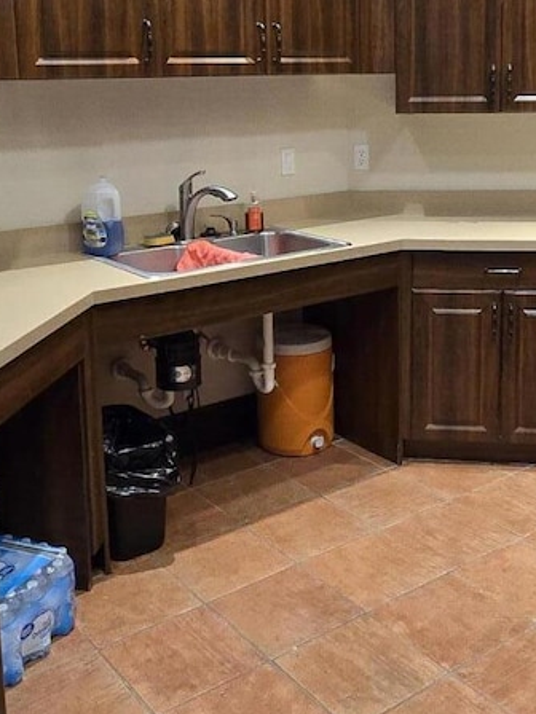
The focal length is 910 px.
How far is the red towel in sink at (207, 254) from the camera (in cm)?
308.6
